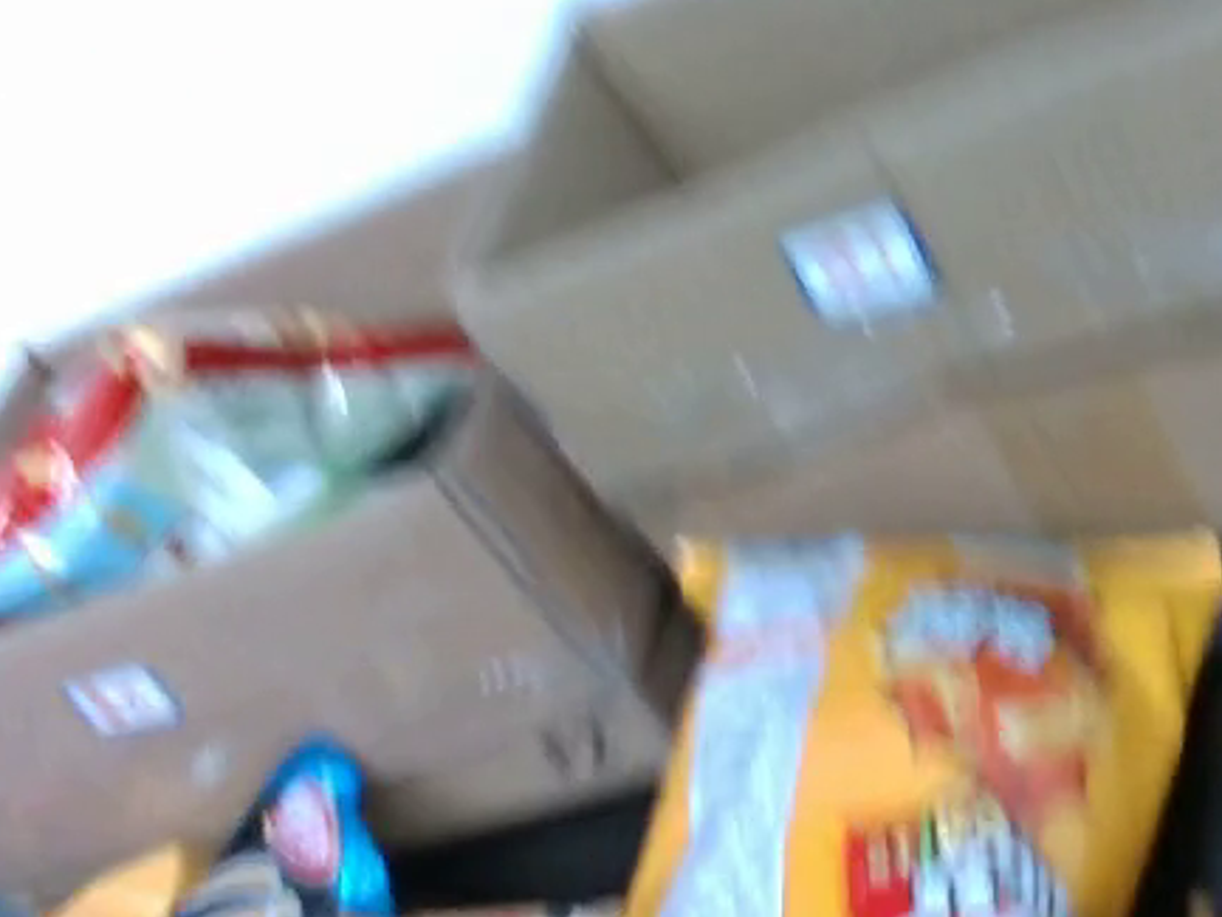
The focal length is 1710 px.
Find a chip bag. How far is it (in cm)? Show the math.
Pixel: (929, 743)
Opposite edges: (678, 744), (1181, 744)
Size in the image = 1181 − 678 = 503 px
True size ≈ 14.8 cm
Distance from the camera = focal length × true size / size in the image = 1710 × 14.8 / 503 = 50.3 cm
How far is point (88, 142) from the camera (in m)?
0.803
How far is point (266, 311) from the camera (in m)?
0.791
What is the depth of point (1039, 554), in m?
0.545
